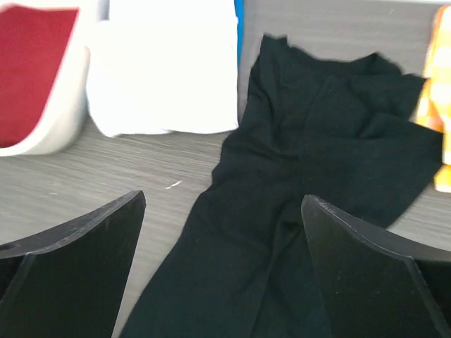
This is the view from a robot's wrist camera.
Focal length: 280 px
Q: Does the end effector need a leftward or rightward shift to align with the cloth located at [326, 132]?
A: Right.
Q: Along the viewing direction, how far away is the cloth located at [326, 132]? I need it in mm.
A: 342 millimetres.
